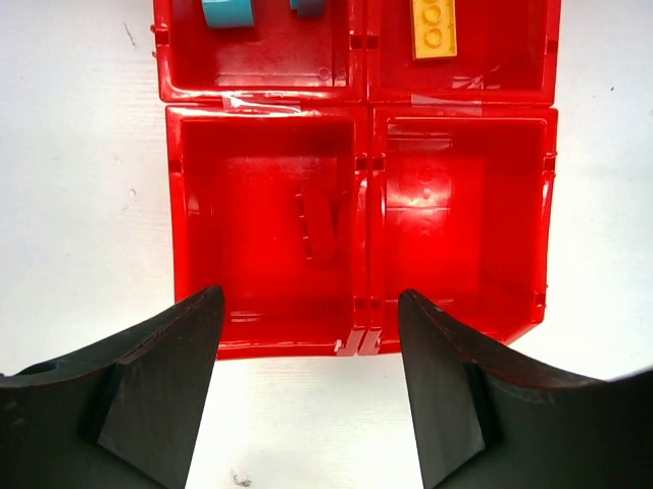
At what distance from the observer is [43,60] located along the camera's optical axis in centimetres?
29.0

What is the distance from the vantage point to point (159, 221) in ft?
1.03

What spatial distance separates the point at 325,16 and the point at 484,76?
0.426ft

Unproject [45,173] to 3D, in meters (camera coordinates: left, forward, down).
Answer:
(0.212, 0.302, -0.059)

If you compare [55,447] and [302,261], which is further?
[302,261]

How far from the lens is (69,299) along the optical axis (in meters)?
0.32

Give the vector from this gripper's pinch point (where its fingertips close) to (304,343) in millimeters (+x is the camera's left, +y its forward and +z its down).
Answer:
(8, 142, 51)

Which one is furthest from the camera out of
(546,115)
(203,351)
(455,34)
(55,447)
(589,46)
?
(589,46)

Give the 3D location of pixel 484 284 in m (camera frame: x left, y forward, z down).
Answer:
(-0.132, 0.326, 0.028)

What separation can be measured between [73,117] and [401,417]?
1.187ft

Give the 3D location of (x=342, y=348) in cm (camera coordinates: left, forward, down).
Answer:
(-1.4, 29.0, 7.1)

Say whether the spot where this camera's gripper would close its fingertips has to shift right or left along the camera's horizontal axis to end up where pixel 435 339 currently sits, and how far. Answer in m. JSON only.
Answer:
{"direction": "right", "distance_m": 0.033}

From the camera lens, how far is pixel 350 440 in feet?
1.15

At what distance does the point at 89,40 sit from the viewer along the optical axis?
291 millimetres

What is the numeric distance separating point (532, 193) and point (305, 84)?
18.0 centimetres

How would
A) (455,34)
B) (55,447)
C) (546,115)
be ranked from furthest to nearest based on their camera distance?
(455,34)
(546,115)
(55,447)

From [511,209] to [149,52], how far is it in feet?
0.95

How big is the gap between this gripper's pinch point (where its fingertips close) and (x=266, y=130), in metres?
0.14

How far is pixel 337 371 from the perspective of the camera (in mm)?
341

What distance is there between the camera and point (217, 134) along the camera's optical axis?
0.25m

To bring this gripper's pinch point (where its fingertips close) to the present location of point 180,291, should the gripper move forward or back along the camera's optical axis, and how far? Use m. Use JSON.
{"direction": "forward", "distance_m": 0.094}

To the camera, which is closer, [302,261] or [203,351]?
[203,351]

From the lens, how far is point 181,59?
0.23m

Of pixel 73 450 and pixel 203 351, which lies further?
pixel 203 351

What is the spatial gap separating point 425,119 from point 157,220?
21.3 cm

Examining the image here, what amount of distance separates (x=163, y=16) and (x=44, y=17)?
14.1 cm

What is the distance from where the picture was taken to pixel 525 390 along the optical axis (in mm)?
54
